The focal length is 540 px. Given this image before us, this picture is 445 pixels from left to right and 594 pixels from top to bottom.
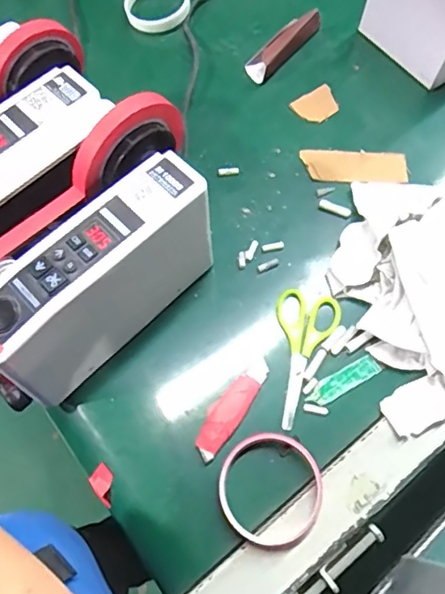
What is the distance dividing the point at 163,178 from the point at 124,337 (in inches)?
6.36

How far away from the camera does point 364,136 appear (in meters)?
0.615

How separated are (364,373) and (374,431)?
52 mm

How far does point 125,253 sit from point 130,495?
21.4cm

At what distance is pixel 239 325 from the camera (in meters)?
0.531

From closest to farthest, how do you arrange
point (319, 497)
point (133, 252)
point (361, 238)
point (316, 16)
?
point (133, 252)
point (319, 497)
point (361, 238)
point (316, 16)

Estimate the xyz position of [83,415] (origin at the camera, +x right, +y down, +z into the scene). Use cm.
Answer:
(-12.6, 10.7, 50.3)

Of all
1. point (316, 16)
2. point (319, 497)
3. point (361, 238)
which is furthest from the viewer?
point (316, 16)

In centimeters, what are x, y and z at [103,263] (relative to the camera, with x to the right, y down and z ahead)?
(-8.7, -2.5, 39.7)

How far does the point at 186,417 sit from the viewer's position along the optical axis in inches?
19.60

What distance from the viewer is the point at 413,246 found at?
1.635ft

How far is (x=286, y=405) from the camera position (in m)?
0.500

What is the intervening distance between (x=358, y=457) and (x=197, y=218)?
24.6 centimetres

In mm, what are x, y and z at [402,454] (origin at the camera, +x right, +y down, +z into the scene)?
(155, 134, 483)

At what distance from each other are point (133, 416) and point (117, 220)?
188 mm

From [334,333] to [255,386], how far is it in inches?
3.61

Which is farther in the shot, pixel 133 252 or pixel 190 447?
pixel 190 447

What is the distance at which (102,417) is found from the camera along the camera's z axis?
502 mm

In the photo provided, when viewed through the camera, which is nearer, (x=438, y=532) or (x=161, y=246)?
(x=161, y=246)

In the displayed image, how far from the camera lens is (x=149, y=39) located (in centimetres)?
67.4

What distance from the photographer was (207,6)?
2.240 ft

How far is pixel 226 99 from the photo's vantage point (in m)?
0.634
